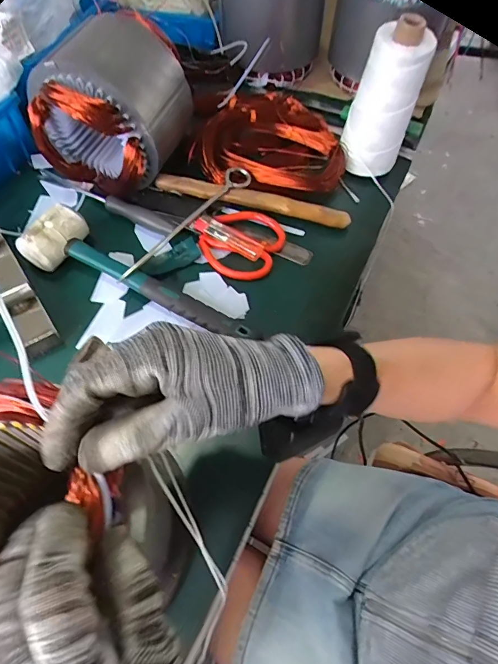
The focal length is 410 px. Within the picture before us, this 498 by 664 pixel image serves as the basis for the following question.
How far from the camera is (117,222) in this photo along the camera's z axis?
1.656 ft

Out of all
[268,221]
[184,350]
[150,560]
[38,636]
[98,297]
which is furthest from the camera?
[268,221]

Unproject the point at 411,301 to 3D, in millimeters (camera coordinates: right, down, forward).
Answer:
(497, -93, 1241)

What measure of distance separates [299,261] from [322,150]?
16.5 cm

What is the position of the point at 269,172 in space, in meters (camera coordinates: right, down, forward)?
(0.027, -0.205, 0.525)

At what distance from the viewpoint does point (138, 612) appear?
7.01 inches

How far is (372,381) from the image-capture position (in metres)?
0.272

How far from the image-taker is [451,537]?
0.402m

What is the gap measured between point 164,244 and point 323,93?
0.384 m

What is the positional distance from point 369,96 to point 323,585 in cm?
56.8

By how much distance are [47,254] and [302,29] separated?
45.4 centimetres

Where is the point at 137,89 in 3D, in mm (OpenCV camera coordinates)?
(-115, -250, 421)

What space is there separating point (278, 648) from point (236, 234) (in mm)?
459

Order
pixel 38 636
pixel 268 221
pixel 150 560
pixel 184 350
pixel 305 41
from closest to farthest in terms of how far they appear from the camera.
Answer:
pixel 38 636 → pixel 184 350 → pixel 150 560 → pixel 268 221 → pixel 305 41

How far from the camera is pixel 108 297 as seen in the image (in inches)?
17.87

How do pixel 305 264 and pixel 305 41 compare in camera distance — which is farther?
pixel 305 41

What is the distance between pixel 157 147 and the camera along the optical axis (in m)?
0.461

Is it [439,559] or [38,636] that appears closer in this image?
[38,636]

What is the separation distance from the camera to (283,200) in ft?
1.657

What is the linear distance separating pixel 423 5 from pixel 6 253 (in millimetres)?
537

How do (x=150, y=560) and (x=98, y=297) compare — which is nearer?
(x=150, y=560)

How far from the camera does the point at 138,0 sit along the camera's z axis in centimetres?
61.0

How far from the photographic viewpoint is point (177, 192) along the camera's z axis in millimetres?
521
